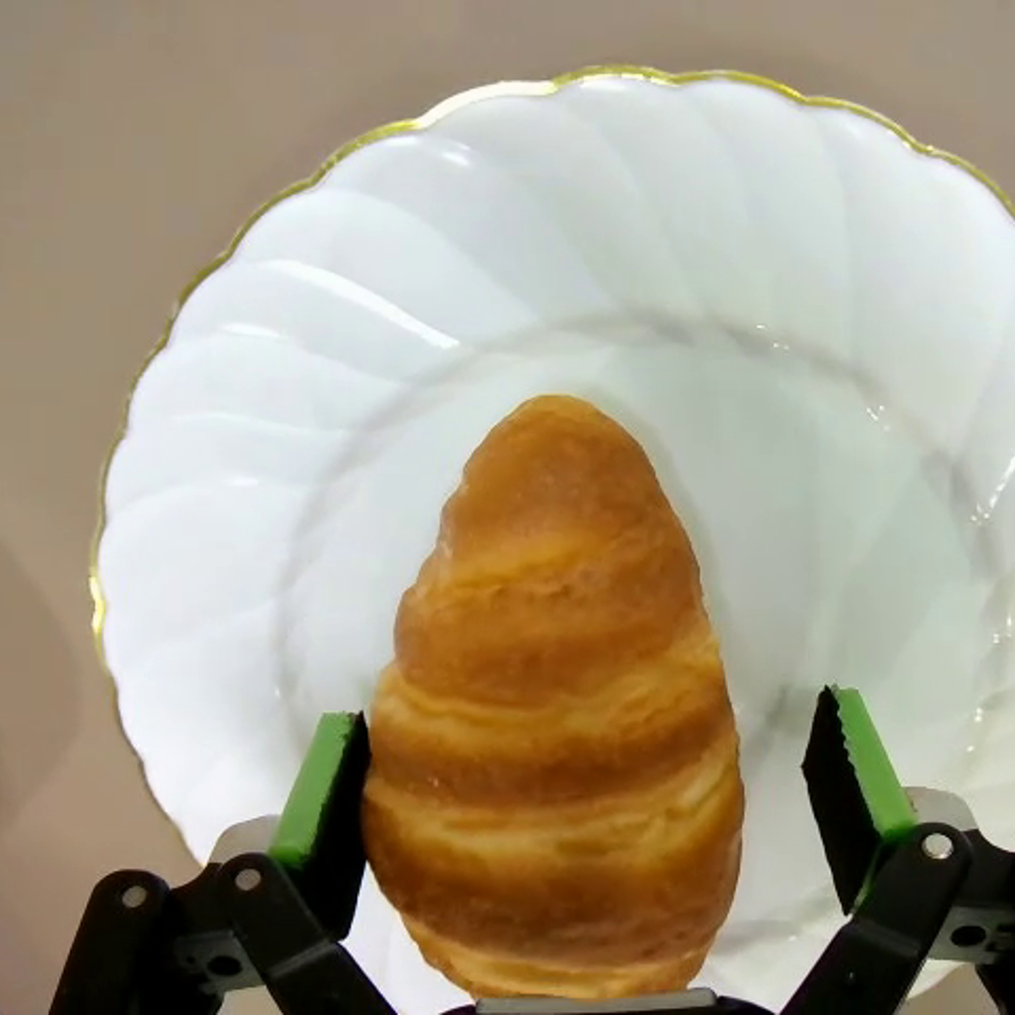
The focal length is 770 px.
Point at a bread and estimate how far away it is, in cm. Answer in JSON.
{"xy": [559, 698], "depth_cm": 10.9}
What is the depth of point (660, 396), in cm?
12.5
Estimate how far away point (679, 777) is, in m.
0.111
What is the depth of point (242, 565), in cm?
13.9
